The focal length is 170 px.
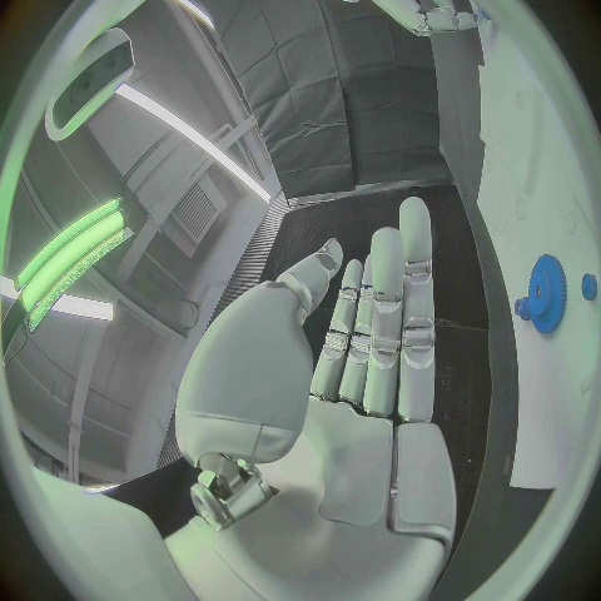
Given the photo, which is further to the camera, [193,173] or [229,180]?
[229,180]

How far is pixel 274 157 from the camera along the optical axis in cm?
113.3

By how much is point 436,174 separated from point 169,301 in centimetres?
224.6

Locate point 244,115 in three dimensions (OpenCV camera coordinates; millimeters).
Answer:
(-783, -1989, 1679)

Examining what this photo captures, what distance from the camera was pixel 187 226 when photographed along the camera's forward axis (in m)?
1.36

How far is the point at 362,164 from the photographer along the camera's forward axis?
101.5 cm

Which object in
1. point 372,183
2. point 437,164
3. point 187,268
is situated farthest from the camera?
point 187,268

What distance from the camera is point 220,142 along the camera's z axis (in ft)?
4.92

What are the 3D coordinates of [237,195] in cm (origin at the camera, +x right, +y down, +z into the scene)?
(-79.1, -101.7, 180.3)

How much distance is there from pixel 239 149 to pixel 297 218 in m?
1.45

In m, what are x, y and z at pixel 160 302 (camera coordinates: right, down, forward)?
(-1.246, 0.002, 1.185)

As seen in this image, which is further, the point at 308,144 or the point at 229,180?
the point at 229,180

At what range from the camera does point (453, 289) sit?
0.61 meters

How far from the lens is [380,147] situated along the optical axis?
876 mm

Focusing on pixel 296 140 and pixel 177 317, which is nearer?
pixel 296 140

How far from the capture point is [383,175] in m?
1.02

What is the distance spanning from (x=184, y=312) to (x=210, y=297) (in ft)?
0.90

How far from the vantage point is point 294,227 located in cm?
124.5

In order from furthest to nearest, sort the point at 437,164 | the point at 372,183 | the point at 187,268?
the point at 187,268, the point at 372,183, the point at 437,164

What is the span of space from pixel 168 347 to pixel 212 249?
0.87 meters

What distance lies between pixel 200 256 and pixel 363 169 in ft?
5.12

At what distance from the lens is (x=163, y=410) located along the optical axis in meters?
1.06

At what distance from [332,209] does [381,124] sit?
1.906 feet
